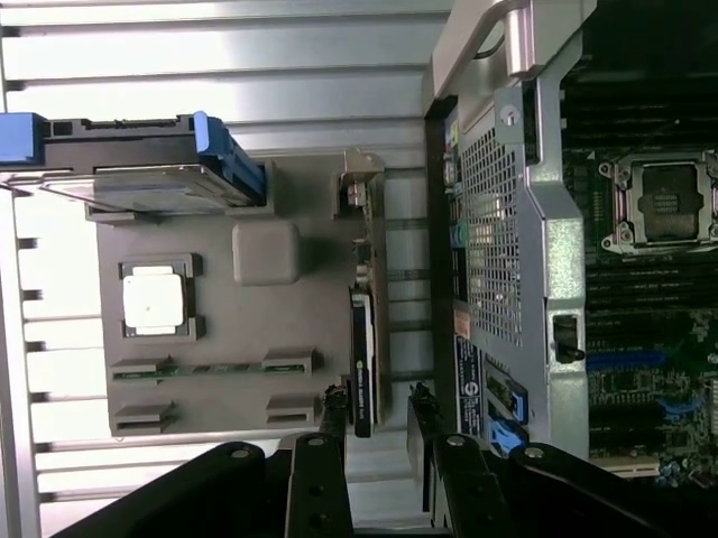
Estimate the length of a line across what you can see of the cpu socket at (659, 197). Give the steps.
True span ≈ 7.5 cm
Endpoints: (658, 153), (661, 253)
Apparent span = sqrt((661 - 658)^2 + (253 - 153)^2) = 100 px
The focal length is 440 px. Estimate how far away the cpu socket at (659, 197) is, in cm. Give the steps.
Depth = focal length * true span / apparent span = 440 * 7.5 / 100 = 33.0 cm
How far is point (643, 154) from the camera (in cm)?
32.7
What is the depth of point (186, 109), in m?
0.34
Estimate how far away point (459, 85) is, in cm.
27.3
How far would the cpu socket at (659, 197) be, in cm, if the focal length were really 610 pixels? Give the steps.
Depth = focal length * true span / apparent span = 610 * 7.5 / 100 = 45.8 cm
